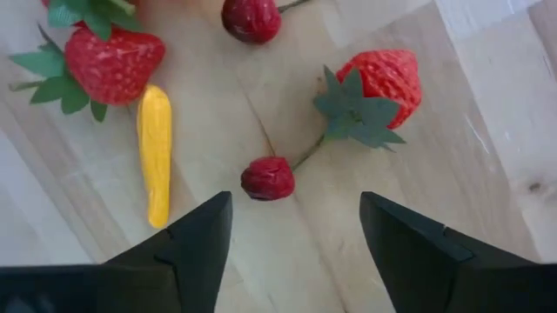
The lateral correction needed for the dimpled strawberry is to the right.
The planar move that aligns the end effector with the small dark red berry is 1.5 centimeters to the left and 0.7 centimeters up.
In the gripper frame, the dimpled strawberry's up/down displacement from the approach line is 4.5 centimeters up.
